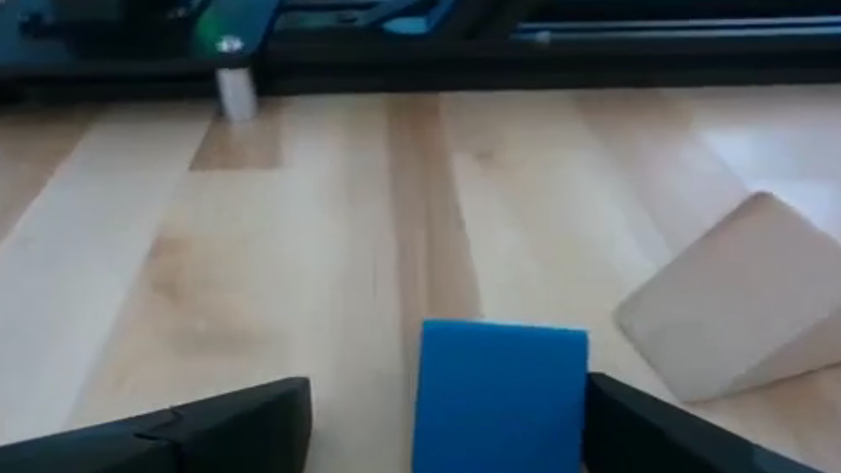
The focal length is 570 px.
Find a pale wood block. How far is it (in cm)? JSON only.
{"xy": [768, 306], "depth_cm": 11.3}
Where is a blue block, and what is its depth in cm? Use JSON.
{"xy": [505, 372], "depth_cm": 10.8}
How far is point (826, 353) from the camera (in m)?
0.113
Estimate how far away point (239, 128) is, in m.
0.201
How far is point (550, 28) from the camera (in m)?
0.233
